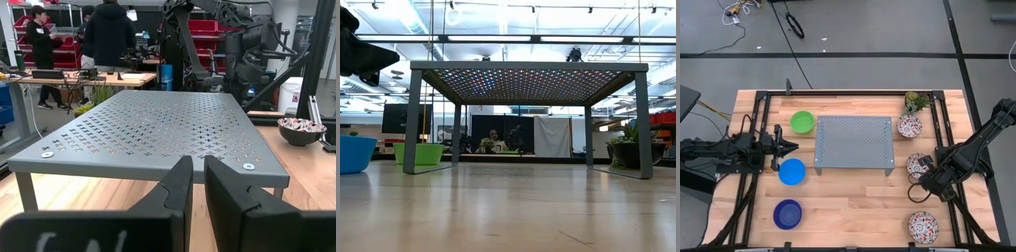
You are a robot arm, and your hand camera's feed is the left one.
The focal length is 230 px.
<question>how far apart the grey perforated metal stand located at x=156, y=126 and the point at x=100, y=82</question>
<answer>6.2 feet</answer>
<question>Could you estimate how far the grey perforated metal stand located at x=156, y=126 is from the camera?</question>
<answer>0.9 feet</answer>
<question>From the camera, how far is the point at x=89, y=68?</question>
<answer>7.5 feet</answer>
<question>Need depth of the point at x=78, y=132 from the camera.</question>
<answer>0.8 feet</answer>
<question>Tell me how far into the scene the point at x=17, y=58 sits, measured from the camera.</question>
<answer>8.6 feet</answer>
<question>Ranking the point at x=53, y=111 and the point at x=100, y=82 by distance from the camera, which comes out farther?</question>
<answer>the point at x=53, y=111</answer>
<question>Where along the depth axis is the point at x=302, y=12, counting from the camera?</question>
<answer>12.5 feet</answer>
